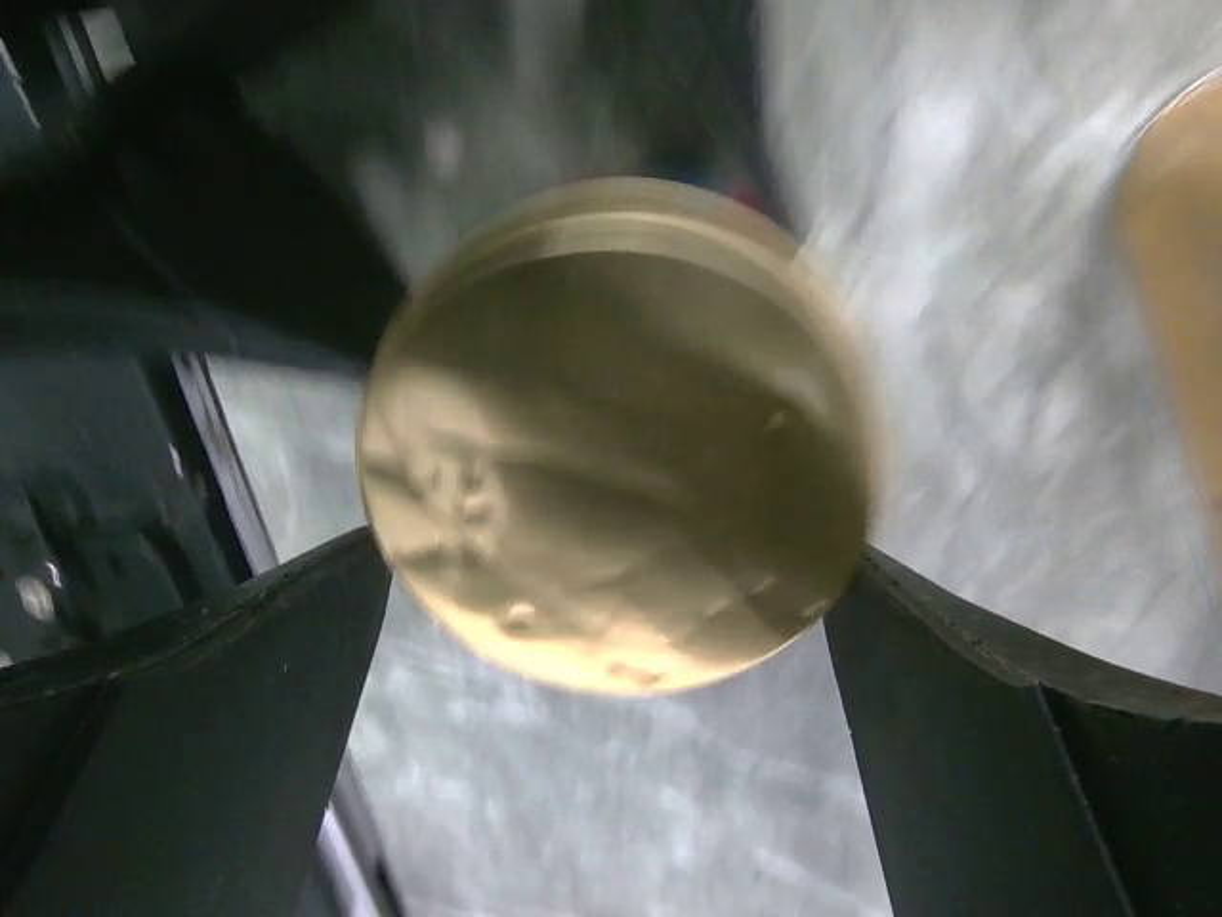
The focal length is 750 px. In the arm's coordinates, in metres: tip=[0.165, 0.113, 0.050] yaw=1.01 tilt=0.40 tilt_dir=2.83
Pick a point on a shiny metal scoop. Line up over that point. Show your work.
Shiny metal scoop: at (621, 449)
Where the gripper would land: (599, 547)
Offset right in the image ~ 0.009 m
Offset up in the image ~ 0.035 m
Image right, in the arm's axes = (cos(yaw), sin(yaw)) = (cos(1.01), sin(1.01)) = (0.532, 0.847)
Image up, in the arm's axes = (-sin(yaw), cos(yaw)) = (-0.847, 0.532)
Move = offset right * image right + offset up * image up = 0.009 * (0.532, 0.847) + 0.035 * (-0.847, 0.532) = (-0.025, 0.026) m
New position = tip + move = (0.165, 0.113) + (-0.025, 0.026) = (0.140, 0.139) m
Distance to move = sqrt((-0.025)**2 + 0.026**2) = 0.036 m
Lined up already (within 0.02 m)? 0.036 >= 0.02, so no
